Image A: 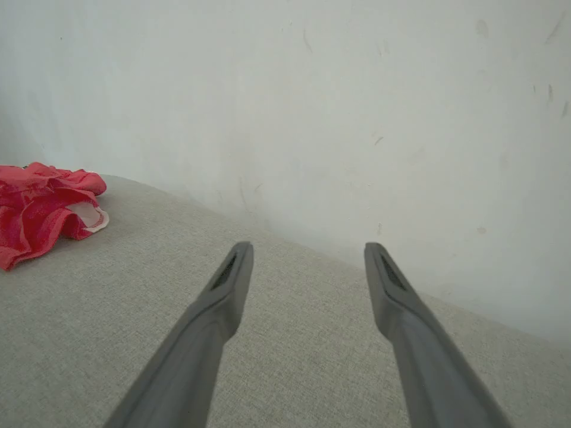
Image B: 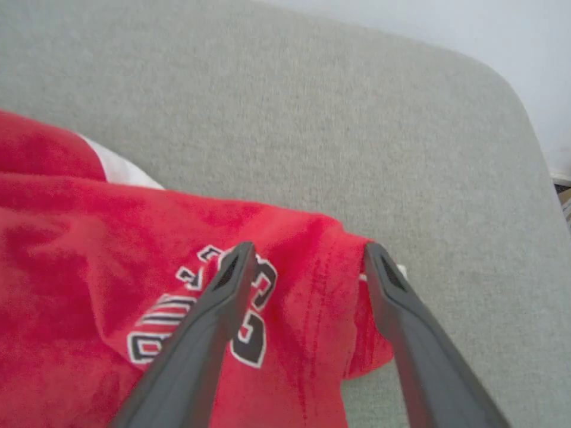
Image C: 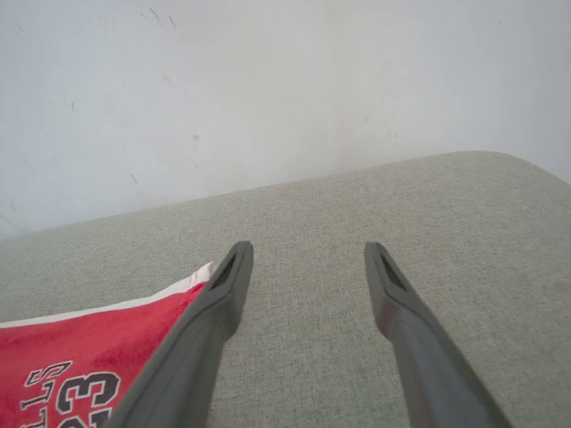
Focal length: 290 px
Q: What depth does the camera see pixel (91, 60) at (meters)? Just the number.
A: 0.394
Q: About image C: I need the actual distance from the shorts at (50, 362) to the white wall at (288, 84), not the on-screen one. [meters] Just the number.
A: 0.385
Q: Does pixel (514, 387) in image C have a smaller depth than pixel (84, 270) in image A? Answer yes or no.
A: Yes
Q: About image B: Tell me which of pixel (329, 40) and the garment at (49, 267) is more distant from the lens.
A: pixel (329, 40)
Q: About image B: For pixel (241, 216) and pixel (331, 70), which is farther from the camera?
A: pixel (331, 70)
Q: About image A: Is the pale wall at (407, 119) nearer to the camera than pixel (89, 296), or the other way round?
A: pixel (89, 296)
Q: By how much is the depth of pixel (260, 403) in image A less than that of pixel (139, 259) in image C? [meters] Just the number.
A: 0.094
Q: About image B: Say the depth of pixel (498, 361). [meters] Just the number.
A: 0.163
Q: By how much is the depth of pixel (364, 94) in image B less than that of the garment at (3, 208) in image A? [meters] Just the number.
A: 0.088
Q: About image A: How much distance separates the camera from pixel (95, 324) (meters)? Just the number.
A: 0.229
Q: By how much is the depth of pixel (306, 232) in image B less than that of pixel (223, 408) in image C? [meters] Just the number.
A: 0.024
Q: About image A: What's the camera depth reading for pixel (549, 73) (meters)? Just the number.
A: 0.245
